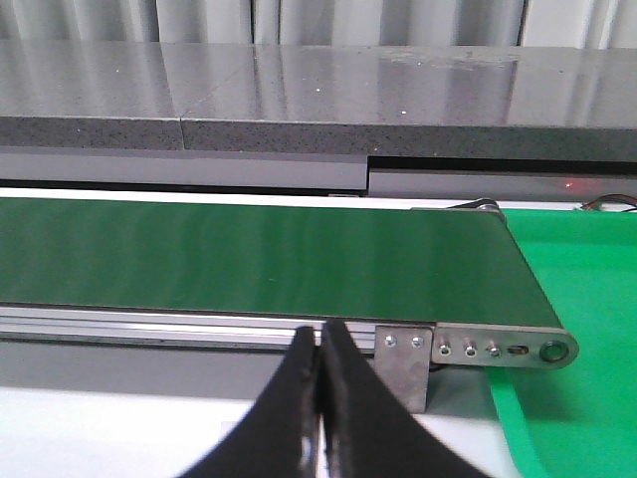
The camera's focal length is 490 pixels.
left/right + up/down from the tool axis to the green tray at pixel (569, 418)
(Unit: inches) To aim the arm at the green tray at pixel (569, 418), jog it 6.0 inches right and 5.8 inches down.
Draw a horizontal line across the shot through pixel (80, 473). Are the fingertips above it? Yes.
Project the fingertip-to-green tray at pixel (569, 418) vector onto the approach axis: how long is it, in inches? The approach depth from the fingertips to the green tray at pixel (569, 418) is about 5.8 inches.
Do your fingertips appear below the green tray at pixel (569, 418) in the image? No.
